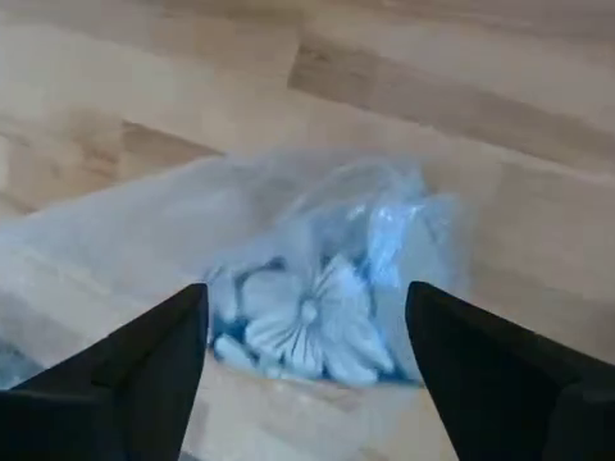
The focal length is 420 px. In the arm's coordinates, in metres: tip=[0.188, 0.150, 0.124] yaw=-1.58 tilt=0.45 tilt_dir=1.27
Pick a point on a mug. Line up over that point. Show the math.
Mug: at (306, 319)
Spot straight below the gripper: (391, 219)
Gap right in the picture ≈ -0.042 m
Gap up in the picture ≈ -0.060 m
Picture right, in the arm's axes = (cos(yaw), sin(yaw)) = (cos(-1.58), sin(-1.58)) = (-0.009, -1.000)
Picture up, in the arm's axes = (-sin(yaw), cos(yaw)) = (1.000, -0.009)
Move = gap right × picture right + gap up × picture up = -0.042 × (-0.009, -1.000) + (-0.060) × (1.000, -0.009) = (-0.060, 0.043) m
Goal = tip + move = (0.188, 0.150) + (-0.060, 0.043) = (0.128, 0.193) m
Distance to move = √((-0.060)² + 0.043²) = 0.074 m
Lined up to begin with (within 0.02 m)? 0.074 ≥ 0.02, so no
